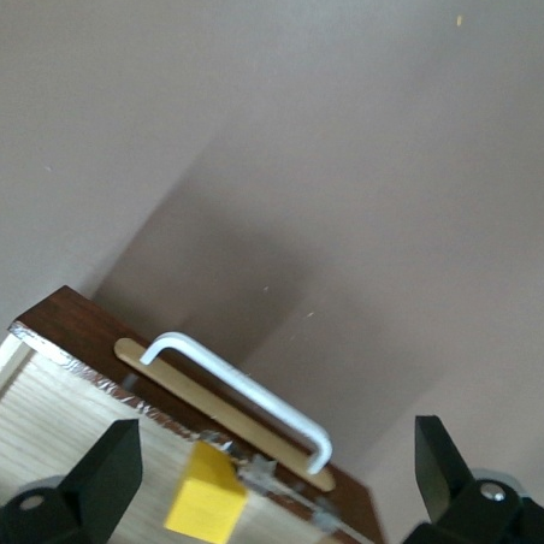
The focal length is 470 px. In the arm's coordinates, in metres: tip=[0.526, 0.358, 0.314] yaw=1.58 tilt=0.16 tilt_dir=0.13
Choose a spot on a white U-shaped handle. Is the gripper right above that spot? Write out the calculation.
White U-shaped handle: pixel (171, 340)
Spot straight below the gripper: (289, 231)
Error right in the picture ~ -0.083 m
Error up in the picture ~ -0.045 m
Picture right, in the arm's axes = (cos(yaw), sin(yaw)) = (cos(1.58), sin(1.58)) = (-0.009, 1.000)
Picture up, in the arm's axes = (-sin(yaw), cos(yaw)) = (-1.000, -0.009)
Move = error right * picture right + error up * picture up = -0.083 * (-0.009, 1.000) + (-0.045) * (-1.000, -0.009) = (0.046, -0.083) m
Goal = tip + move = (0.526, 0.358) + (0.046, -0.083) = (0.572, 0.275) m
Distance to move = sqrt(0.046**2 + (-0.083)**2) = 0.095 m
Lined up (within 0.02 m)? 0.095 >= 0.02, so no
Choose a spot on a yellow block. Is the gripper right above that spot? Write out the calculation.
Yellow block: pixel (208, 501)
Spot straight below the gripper: (289, 231)
Error right in the picture ~ -0.062 m
Error up in the picture ~ -0.164 m
Picture right, in the arm's axes = (cos(yaw), sin(yaw)) = (cos(1.58), sin(1.58)) = (-0.009, 1.000)
Picture up, in the arm's axes = (-sin(yaw), cos(yaw)) = (-1.000, -0.009)
Move = error right * picture right + error up * picture up = -0.062 * (-0.009, 1.000) + (-0.164) * (-1.000, -0.009) = (0.165, -0.061) m
Goal = tip + move = (0.526, 0.358) + (0.165, -0.061) = (0.691, 0.297) m
Distance to move = sqrt(0.165**2 + (-0.061)**2) = 0.176 m
Lined up (within 0.02 m)? 0.176 >= 0.02, so no
